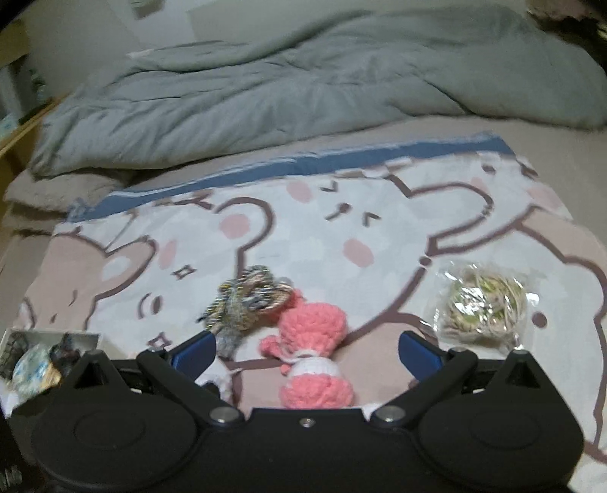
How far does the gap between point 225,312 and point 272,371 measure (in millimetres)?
69

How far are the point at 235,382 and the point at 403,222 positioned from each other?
263 mm

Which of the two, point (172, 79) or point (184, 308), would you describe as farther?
point (172, 79)

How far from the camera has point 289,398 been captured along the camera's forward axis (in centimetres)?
19.1

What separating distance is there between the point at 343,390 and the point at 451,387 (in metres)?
0.136

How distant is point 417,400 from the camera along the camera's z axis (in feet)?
0.197

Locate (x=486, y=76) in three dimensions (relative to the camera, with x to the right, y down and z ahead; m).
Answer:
(0.429, -0.455, 0.473)

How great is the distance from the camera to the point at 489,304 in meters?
0.213

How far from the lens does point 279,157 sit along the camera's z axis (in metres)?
0.505

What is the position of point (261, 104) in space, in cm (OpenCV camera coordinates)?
(-10.2, -33.6, 52.5)

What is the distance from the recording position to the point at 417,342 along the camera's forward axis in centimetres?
10.8

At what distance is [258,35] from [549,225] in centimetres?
102.3

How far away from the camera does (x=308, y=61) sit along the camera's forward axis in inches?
24.61

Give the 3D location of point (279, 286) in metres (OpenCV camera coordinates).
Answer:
(-0.028, 0.022, 0.262)

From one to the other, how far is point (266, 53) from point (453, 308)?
0.849 meters

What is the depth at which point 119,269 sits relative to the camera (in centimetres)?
37.2

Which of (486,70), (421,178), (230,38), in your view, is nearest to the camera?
(421,178)

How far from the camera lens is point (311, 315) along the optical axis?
0.233 metres

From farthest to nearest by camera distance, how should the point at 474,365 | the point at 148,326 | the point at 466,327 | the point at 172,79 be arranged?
the point at 172,79 > the point at 148,326 > the point at 466,327 > the point at 474,365

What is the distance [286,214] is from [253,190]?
7.9 cm

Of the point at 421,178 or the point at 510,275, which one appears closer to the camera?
the point at 510,275

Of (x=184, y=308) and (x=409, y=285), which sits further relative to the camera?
(x=184, y=308)

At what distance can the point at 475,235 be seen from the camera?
0.296 meters
